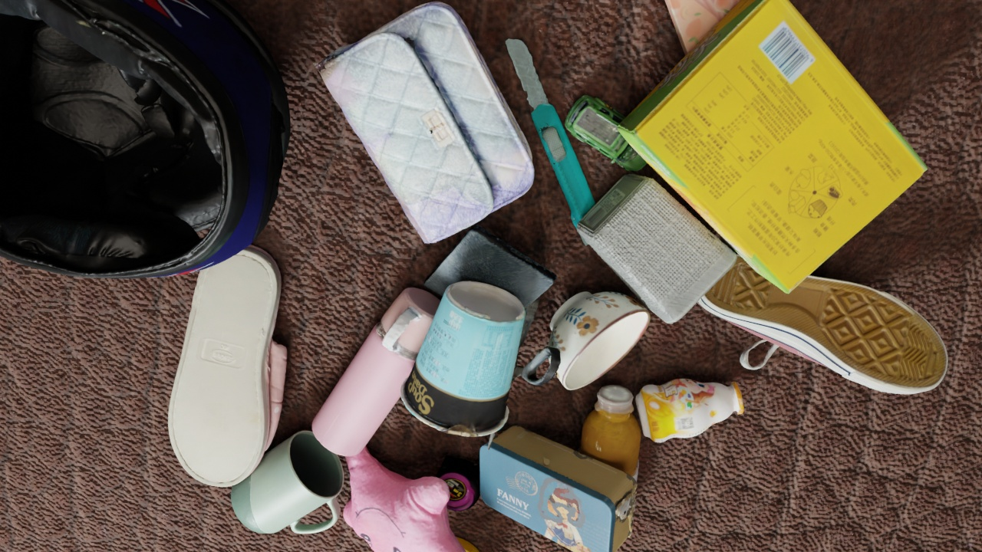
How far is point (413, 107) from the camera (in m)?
0.60
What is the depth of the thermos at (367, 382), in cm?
74.3
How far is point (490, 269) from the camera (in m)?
0.69
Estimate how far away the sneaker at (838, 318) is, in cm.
70.5
